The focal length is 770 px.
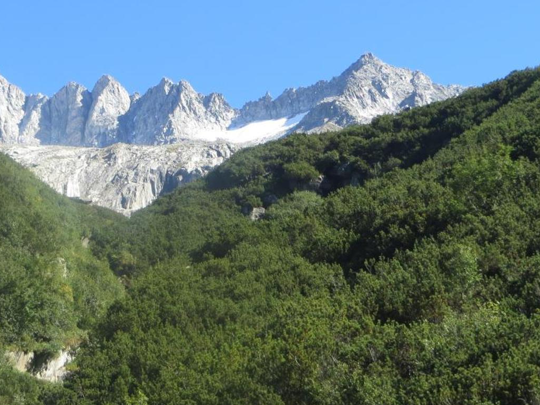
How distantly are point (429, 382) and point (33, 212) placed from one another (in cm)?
4507

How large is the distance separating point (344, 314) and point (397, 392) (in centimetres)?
895

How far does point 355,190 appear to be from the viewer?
63.8 m

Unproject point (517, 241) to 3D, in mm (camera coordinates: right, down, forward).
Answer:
(13040, 2049, 43140)

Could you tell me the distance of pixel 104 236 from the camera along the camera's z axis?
77445 mm

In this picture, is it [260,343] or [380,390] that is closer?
[380,390]

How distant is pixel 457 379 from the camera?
96.4ft

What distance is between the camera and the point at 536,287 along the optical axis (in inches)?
1457

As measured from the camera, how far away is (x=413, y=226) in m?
50.6

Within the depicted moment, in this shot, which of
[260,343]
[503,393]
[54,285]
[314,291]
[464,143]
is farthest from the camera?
[464,143]

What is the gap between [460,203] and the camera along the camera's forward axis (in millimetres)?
50284

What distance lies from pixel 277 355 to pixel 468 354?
7.83m

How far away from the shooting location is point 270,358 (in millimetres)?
34011

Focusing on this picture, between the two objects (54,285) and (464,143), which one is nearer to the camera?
(54,285)

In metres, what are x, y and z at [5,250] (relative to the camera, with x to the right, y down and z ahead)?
(-20.16, 3.69, 56.83)

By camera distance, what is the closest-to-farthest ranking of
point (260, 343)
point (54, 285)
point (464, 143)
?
point (260, 343) → point (54, 285) → point (464, 143)

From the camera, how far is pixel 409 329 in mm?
36061

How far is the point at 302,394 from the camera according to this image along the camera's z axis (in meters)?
31.9

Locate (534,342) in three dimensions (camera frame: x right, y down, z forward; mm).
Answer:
(9767, 5212, 30507)

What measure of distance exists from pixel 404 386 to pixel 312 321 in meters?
8.06

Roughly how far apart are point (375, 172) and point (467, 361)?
5100 centimetres

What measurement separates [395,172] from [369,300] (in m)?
33.6
